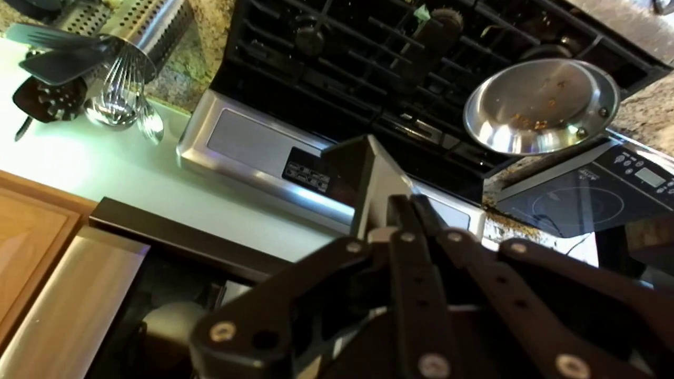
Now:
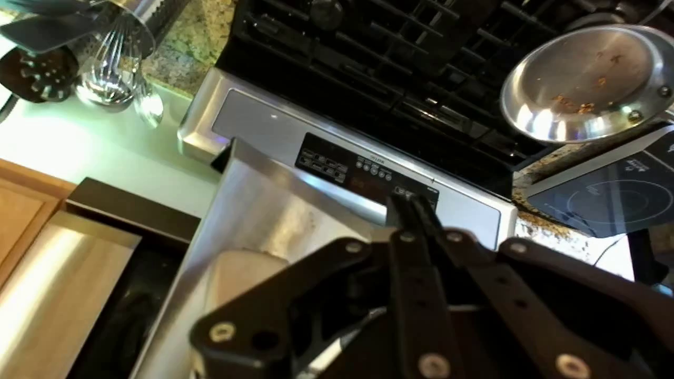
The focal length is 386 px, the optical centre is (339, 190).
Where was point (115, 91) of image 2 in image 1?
[121, 114]
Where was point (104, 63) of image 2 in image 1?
[111, 88]
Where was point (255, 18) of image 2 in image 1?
[246, 44]
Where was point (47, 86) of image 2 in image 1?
[60, 109]
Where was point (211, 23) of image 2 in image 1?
[206, 47]
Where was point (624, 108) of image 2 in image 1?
[570, 127]
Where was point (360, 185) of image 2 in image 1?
[342, 194]
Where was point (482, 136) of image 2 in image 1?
[453, 147]
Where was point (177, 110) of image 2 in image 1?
[176, 126]
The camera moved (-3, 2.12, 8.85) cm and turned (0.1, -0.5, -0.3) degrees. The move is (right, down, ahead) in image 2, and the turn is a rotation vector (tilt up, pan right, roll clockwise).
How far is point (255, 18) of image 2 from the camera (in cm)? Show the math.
Same point in image 1: (246, 44)
Lens distortion: small
Corrected for the turn = (246, 44) rotated by (-0.1, 0.5, 0.3) degrees = (250, 45)
Parallax in y = 45 - 18 = 27 px
Pixels from centre = 45 - 190 = -145 px
Depth = (focal length * move down - pixels from centre * move ahead) / parallax = (386 * 2.12 - (-145) * 8.85) / 27 = (818.32 - (-1283.25)) / 27 = 2101.57 / 27 = 77.8 cm
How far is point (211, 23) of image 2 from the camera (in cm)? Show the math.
Same point in image 1: (206, 47)
Lens distortion: small
Corrected for the turn = (206, 47) rotated by (-0.1, 0.5, 0.3) degrees = (211, 48)
Parallax in y = 48 - 23 = 25 px
Pixels from centre = 48 - 190 = -142 px
Depth = (focal length * move down - pixels from centre * move ahead) / parallax = (386 * 2.12 - (-142) * 8.85) / 25 = (818.32 - (-1256.7)) / 25 = 2075.02 / 25 = 83.0 cm
